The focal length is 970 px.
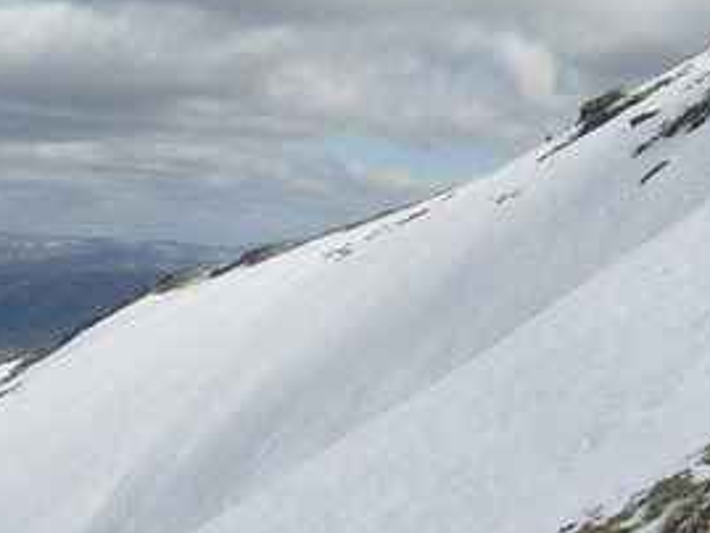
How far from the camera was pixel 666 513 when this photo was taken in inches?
648

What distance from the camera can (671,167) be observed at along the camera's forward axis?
55429 mm

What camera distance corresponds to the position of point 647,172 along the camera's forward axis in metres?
57.7

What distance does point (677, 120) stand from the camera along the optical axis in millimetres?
65014

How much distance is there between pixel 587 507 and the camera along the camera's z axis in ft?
69.1

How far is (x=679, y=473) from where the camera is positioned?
18110 mm
